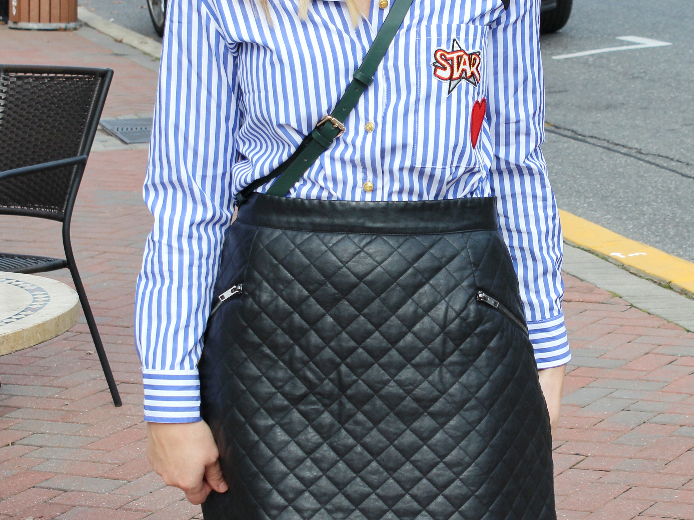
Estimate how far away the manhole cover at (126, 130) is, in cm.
910.9
